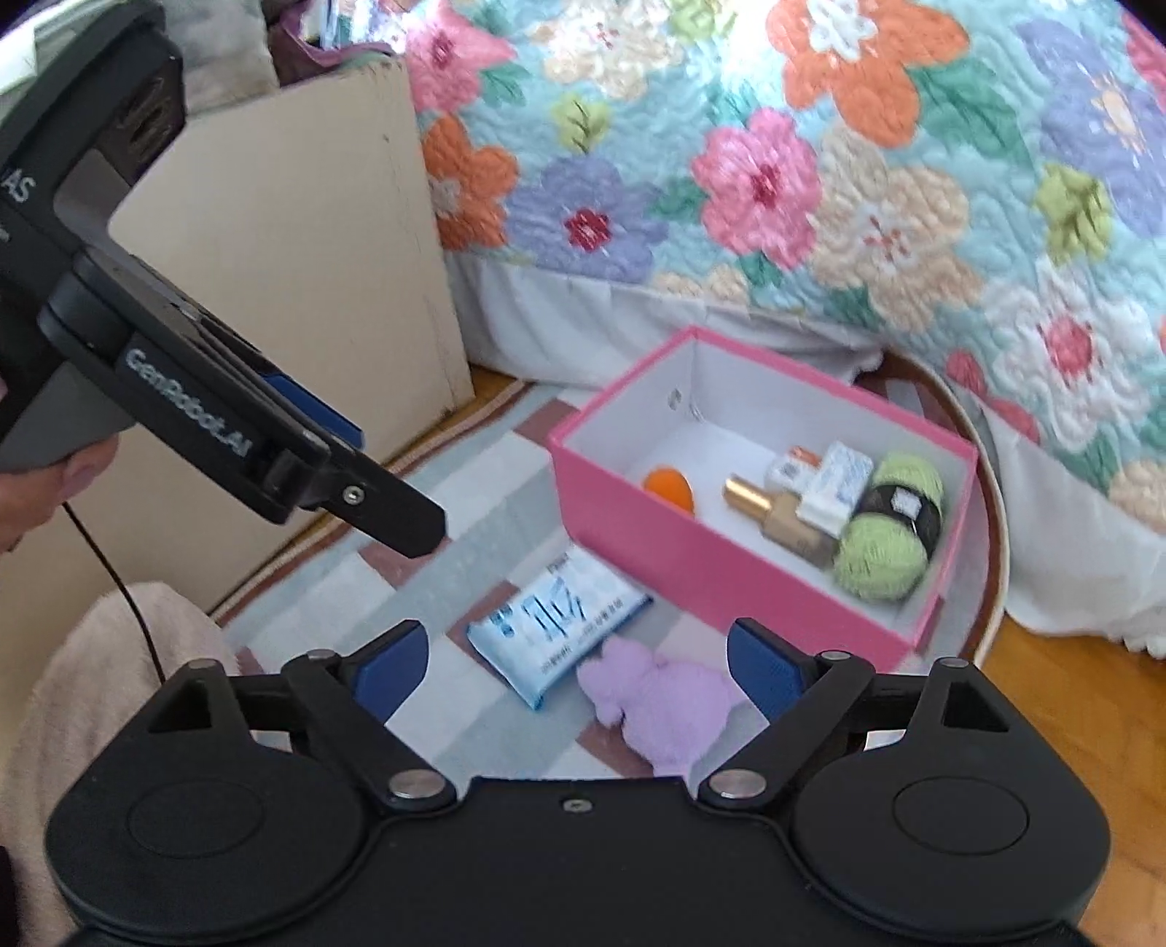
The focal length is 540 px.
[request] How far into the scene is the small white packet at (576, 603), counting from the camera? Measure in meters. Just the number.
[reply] 0.402
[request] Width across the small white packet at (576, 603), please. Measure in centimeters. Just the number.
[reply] 6.8
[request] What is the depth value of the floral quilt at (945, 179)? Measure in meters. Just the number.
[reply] 0.251
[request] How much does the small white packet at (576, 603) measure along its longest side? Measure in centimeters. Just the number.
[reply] 11.7
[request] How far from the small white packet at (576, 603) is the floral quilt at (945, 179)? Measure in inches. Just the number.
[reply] 16.1
